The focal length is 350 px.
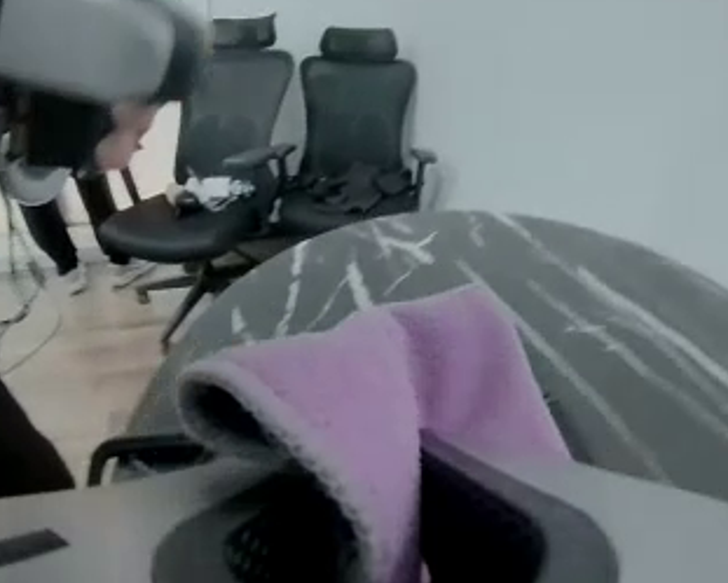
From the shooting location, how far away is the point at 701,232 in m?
0.459

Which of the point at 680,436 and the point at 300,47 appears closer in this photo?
the point at 680,436

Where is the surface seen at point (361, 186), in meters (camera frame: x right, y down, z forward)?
(-0.011, -0.403, 1.317)

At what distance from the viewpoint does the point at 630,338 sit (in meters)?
0.328

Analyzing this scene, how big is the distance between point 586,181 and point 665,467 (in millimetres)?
682

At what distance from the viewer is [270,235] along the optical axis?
1246 millimetres

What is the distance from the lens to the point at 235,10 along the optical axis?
4.080 ft

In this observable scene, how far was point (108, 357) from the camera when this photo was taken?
3.910 ft

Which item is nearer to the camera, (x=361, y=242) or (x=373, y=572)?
(x=373, y=572)

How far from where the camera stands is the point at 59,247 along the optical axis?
1377mm

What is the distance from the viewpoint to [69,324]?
4.283ft

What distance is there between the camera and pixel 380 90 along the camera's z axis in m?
1.375

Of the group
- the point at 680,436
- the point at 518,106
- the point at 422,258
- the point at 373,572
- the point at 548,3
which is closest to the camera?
the point at 373,572

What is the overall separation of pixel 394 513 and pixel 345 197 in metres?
1.247

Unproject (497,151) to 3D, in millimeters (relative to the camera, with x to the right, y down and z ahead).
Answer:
(410, -431, 991)

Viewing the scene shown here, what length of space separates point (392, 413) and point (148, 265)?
1782mm

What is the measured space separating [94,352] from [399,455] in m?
1.540

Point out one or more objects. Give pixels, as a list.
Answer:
- cloth [417,394]
